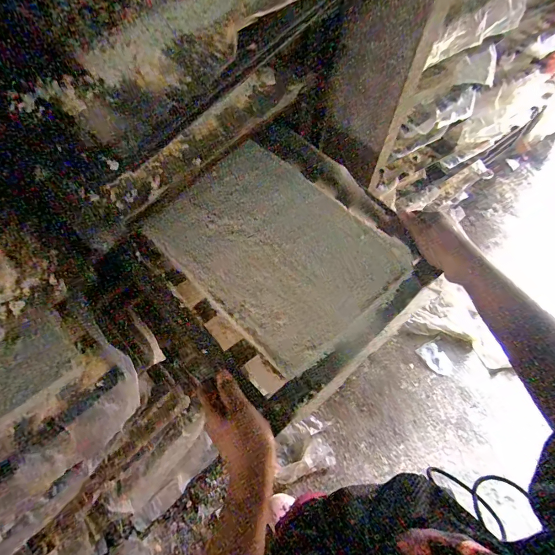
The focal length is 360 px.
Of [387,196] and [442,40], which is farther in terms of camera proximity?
[387,196]

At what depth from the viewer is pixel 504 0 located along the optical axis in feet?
2.01

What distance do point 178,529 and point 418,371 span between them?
1089mm

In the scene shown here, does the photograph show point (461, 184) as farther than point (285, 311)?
Yes

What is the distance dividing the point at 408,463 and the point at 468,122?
116.4cm

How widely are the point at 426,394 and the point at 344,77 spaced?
1.32 metres

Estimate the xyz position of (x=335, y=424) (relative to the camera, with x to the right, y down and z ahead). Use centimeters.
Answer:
(22.4, 57.0, 137.9)

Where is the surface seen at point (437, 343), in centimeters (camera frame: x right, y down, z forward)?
(70.6, 29.0, 157.0)

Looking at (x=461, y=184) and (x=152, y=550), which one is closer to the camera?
(x=152, y=550)

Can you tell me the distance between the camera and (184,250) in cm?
47.4

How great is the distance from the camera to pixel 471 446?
1.36m

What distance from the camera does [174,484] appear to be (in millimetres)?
1105

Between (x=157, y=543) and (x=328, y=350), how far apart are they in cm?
116.8

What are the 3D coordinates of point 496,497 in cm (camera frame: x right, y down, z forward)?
(79.3, 79.4, 128.6)

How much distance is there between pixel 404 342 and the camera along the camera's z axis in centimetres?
158.7

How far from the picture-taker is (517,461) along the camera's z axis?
1331mm

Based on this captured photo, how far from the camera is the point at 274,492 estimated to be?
4.078ft

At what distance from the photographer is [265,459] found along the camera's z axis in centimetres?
127.3

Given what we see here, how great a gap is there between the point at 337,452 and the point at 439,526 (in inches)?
40.17

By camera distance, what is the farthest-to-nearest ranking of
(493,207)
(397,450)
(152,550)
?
(493,207) → (397,450) → (152,550)

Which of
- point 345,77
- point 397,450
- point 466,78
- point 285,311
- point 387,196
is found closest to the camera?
point 285,311

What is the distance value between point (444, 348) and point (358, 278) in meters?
1.32

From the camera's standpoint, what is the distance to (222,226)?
19.25 inches
